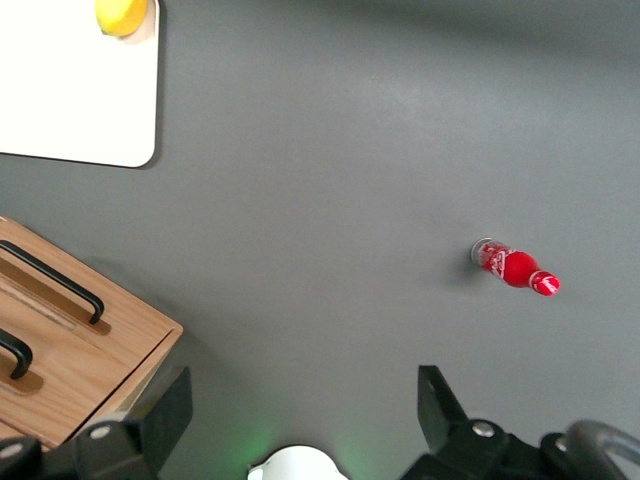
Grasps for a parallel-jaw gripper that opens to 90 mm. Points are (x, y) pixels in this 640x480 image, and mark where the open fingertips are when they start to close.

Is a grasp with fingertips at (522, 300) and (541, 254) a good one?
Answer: Yes

